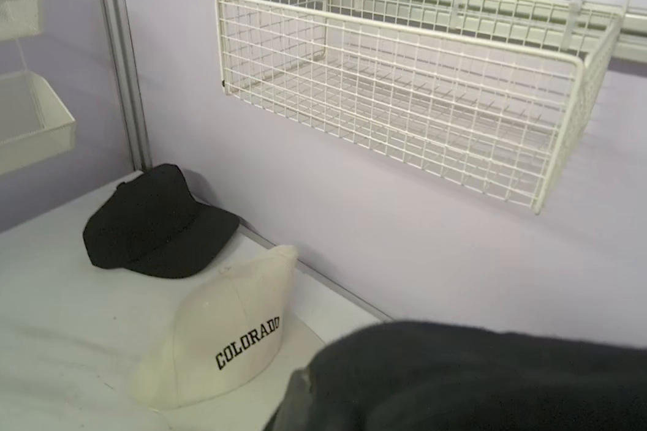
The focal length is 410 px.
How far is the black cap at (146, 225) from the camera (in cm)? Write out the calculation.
Physical span ≈ 17.5 cm
Edge pixels: (111, 196), (201, 270)
Span in the image = √((201 - 111)² + (270 - 196)²) = 117 px
Depth = focal length · physical span / span in the image = 410 · 17.5 / 117 = 61.3 cm
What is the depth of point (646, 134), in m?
0.329
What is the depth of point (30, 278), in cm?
60.0
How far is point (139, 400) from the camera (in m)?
0.454
